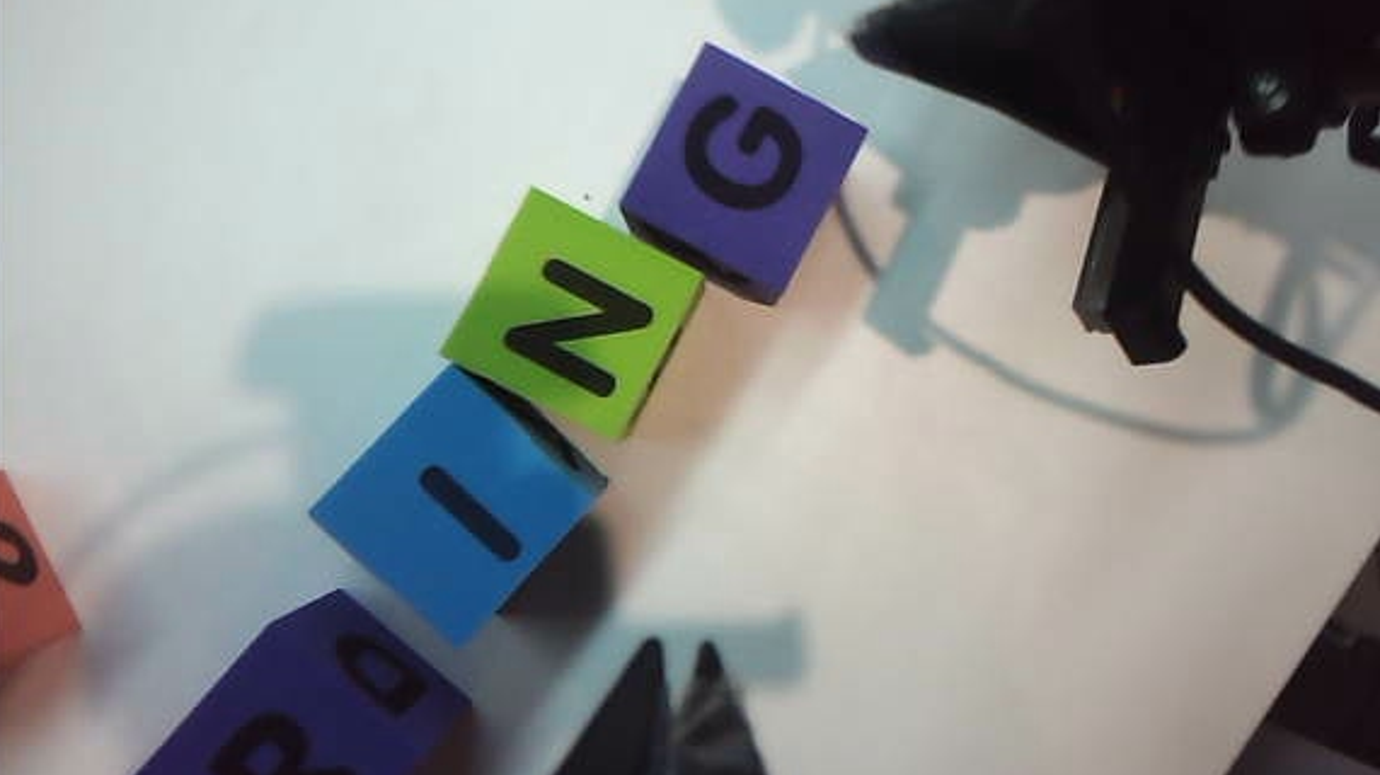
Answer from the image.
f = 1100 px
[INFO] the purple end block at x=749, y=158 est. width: 5 centimetres
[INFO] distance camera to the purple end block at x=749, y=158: 29 centimetres
